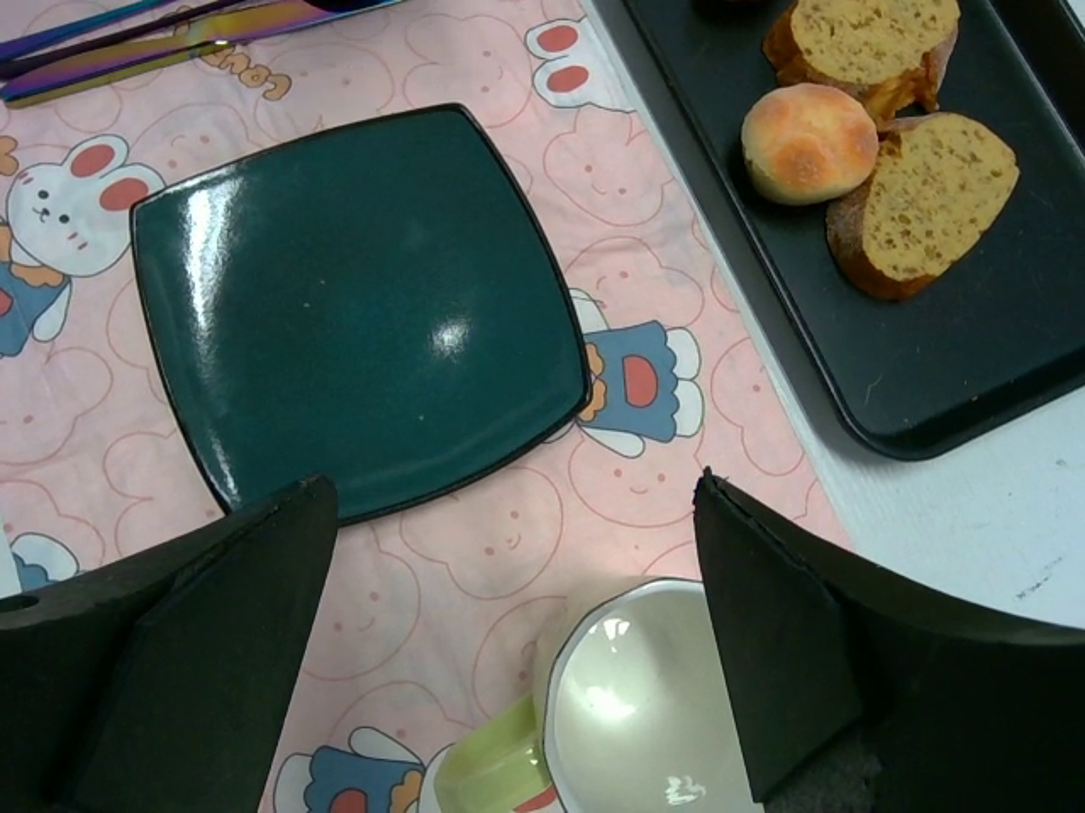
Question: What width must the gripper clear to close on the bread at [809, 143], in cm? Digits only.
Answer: 6.7

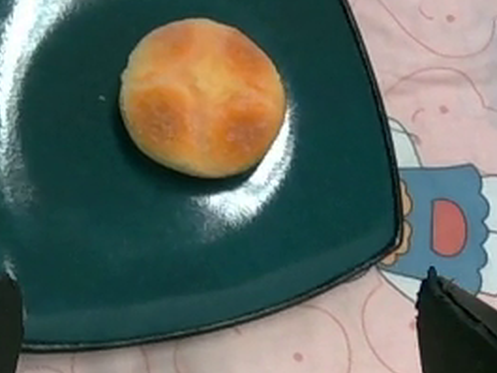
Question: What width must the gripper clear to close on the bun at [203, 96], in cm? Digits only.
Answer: 6.8

